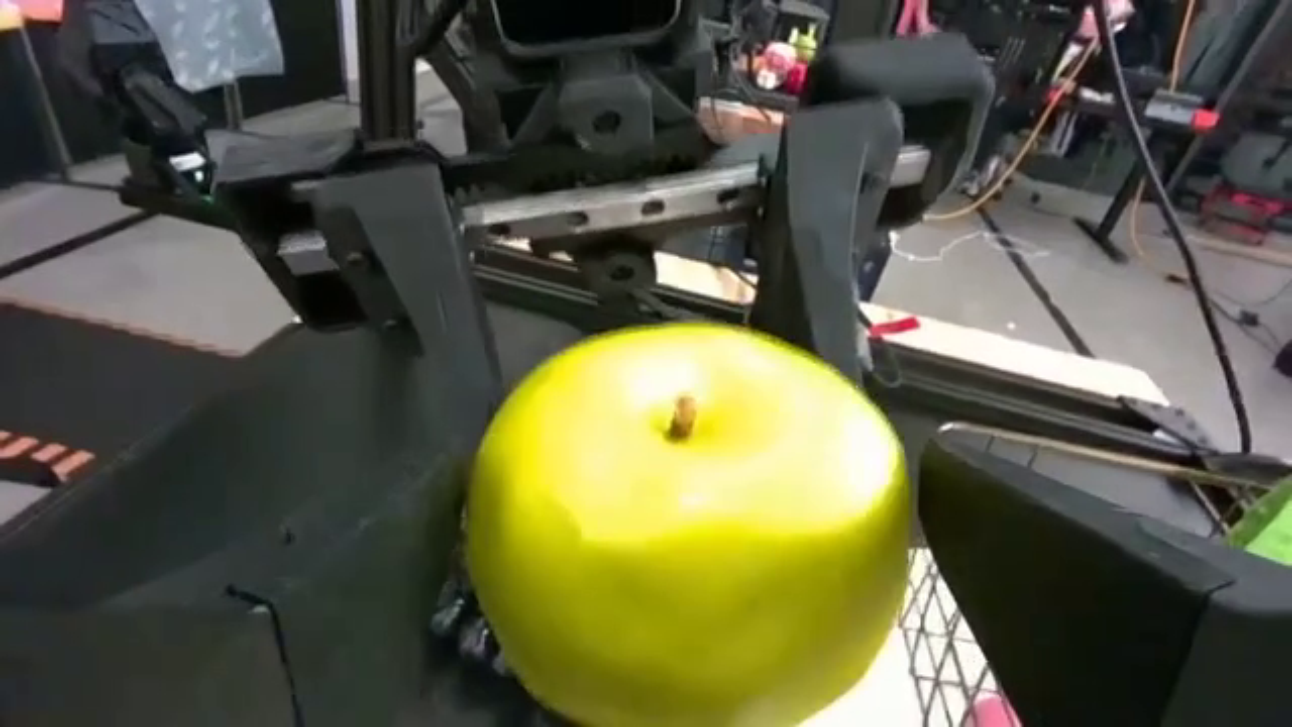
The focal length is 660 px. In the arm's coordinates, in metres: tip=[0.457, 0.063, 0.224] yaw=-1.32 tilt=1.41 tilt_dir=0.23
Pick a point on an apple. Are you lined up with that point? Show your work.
Apple: pixel (687, 536)
Where the gripper would land if lowered straight down: (704, 472)
Error right in the picture ~ -0.006 m
Error up in the picture ~ -0.024 m
Picture right, in the arm's axes = (cos(yaw), sin(yaw)) = (cos(-1.32), sin(-1.32)) = (0.248, -0.969)
Picture up, in the arm's axes = (-sin(yaw), cos(yaw)) = (0.969, 0.248)
Move = error right * picture right + error up * picture up = -0.006 * (0.248, -0.969) + (-0.024) * (0.969, 0.248) = (-0.025, 0.000) m
Target = tip + move = (0.457, 0.063) + (-0.025, 0.000) = (0.432, 0.063) m
Length of the move = sqrt((-0.025)**2 + 0.000**2) = 0.025 m
Lined up (within 0.02 m)? 0.025 >= 0.02, so no
